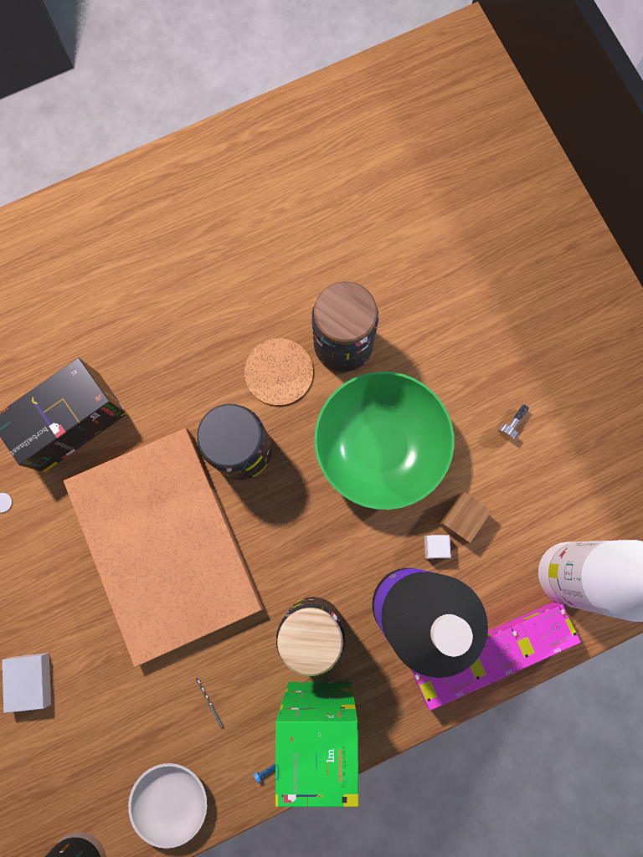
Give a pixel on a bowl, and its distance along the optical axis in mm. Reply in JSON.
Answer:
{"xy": [384, 440], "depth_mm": 883}

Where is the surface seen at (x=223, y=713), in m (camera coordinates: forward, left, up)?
(0.835, 0.114, -0.334)

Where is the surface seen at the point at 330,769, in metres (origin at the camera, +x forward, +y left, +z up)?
(0.639, -0.008, -0.306)

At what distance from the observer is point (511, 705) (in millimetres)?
1538

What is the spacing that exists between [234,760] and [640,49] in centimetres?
151.6

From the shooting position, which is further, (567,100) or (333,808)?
(333,808)

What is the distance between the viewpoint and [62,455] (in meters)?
0.874

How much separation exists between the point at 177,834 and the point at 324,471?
44.1cm

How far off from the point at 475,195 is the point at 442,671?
623 mm

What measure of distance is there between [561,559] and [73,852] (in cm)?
61.6

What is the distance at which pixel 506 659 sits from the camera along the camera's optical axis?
0.804 meters

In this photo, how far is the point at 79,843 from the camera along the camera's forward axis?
2.583 ft

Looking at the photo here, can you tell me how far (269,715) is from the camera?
83.4cm

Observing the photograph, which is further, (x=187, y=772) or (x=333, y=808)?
(x=333, y=808)

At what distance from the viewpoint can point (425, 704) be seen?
0.830 meters

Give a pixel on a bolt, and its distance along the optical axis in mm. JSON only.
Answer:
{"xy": [513, 424], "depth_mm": 871}

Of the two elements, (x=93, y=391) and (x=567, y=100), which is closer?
(x=93, y=391)

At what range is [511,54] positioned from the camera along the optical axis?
3.170ft

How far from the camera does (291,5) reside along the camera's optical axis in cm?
183.2
